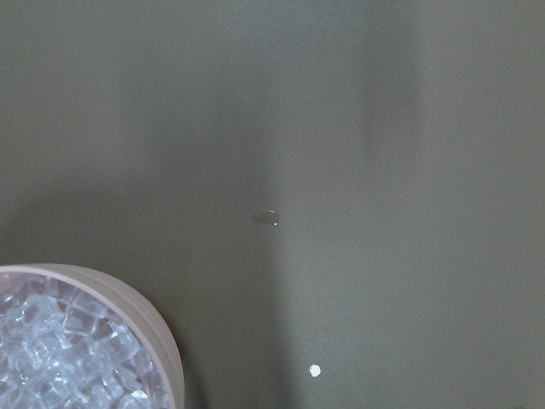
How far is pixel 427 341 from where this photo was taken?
32.1 centimetres

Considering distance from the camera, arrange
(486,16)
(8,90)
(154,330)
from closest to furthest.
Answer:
1. (154,330)
2. (486,16)
3. (8,90)

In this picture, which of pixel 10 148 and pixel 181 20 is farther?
pixel 10 148

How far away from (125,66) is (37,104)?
8.4 centimetres

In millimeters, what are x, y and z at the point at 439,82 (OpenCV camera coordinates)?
(128, -93, 303)

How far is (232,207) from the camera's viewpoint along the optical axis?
1.072 ft

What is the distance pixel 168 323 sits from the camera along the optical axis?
34.1 cm

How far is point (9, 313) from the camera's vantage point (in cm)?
29.0

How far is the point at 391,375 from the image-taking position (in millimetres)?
326

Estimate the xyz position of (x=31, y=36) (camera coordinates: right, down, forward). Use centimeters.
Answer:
(-20.4, -14.0, 32.9)

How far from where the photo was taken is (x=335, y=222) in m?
0.320

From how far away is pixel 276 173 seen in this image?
321 millimetres

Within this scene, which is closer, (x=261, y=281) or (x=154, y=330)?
(x=154, y=330)

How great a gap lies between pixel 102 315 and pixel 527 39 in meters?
0.375

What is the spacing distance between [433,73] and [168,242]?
0.253 metres

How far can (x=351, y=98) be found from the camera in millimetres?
310

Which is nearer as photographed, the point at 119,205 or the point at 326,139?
the point at 326,139

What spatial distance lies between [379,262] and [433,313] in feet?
0.197

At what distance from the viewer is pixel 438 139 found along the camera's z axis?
12.07 inches

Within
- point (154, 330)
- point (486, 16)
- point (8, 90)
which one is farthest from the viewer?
point (8, 90)

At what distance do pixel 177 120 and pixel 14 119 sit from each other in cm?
14.4

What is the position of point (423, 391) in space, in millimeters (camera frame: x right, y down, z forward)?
(124, 155, 325)

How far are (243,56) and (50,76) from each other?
164mm
